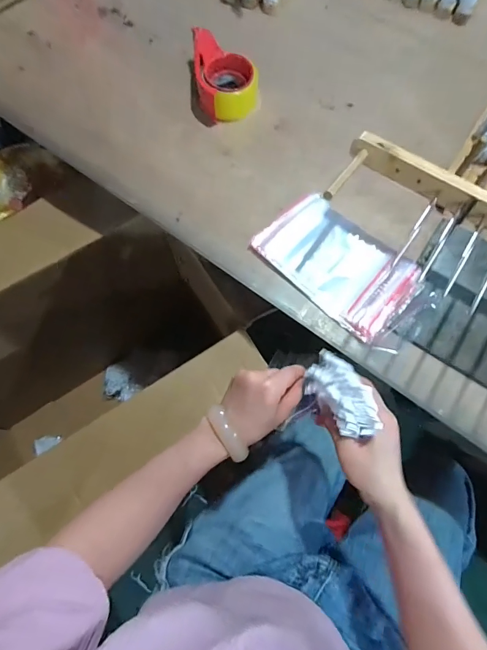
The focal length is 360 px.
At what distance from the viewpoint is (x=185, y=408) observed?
22.78 inches

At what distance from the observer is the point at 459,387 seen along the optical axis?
1.530 ft

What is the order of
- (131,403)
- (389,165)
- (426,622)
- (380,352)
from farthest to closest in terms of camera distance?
1. (131,403)
2. (380,352)
3. (389,165)
4. (426,622)

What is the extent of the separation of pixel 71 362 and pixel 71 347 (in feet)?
0.28

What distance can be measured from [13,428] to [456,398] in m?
1.15

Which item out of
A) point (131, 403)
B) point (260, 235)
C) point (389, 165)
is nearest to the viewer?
point (389, 165)

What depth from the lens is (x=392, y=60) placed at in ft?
2.23

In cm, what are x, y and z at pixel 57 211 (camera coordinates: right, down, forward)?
(-40.2, -24.5, 79.0)

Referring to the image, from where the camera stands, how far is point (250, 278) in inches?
20.58

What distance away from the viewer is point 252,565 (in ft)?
1.57

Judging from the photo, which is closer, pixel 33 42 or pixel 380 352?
pixel 380 352

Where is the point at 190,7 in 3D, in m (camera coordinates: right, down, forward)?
(-0.106, -0.638, 0.729)

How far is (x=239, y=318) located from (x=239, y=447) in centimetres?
26.5

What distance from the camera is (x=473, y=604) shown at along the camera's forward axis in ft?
3.47

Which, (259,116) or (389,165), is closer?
(389,165)

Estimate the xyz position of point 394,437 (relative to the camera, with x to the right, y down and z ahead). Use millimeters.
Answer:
(153, 114, 369)

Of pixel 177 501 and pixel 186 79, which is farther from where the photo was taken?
pixel 186 79

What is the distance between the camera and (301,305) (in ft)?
1.66

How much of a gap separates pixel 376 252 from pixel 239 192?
0.769 feet

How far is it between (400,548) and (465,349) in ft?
0.87

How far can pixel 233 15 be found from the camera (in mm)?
729

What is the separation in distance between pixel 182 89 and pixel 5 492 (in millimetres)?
719

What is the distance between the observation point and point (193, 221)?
565mm
